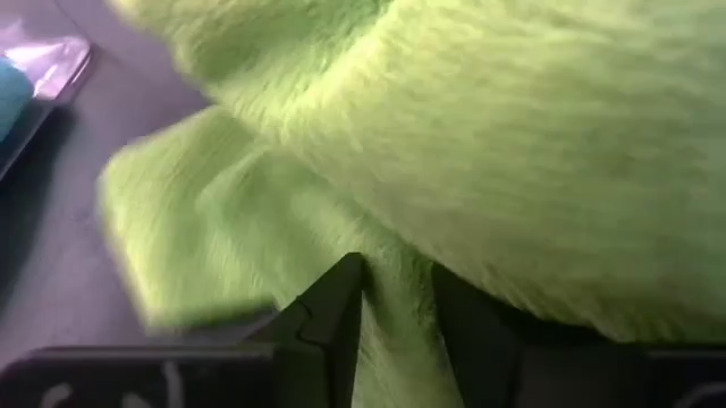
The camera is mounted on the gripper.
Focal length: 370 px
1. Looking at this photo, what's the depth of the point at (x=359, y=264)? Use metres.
0.095 m
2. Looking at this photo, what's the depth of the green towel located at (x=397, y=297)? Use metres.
0.102 m
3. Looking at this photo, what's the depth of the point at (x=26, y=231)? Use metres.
0.183 m
